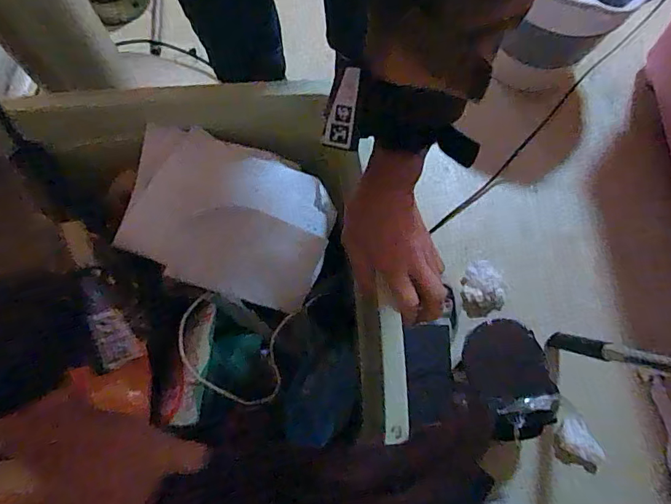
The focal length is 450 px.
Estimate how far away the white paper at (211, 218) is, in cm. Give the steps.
Endpoints: (134, 185), (326, 249)
True size ≈ 22.7 cm
Size in the image = √((326 - 134)² + (249 - 185)²) = 202 px
Distance from the camera = focal length · true size / size in the image = 450 · 22.7 / 202 = 50.6 cm
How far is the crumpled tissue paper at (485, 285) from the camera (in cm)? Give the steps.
Endpoints: (482, 259), (482, 317)
True size ≈ 9.5 cm
Size in the image = 317 - 259 = 58 px
Distance from the camera = focal length · true size / size in the image = 450 · 9.5 / 58 = 73.7 cm
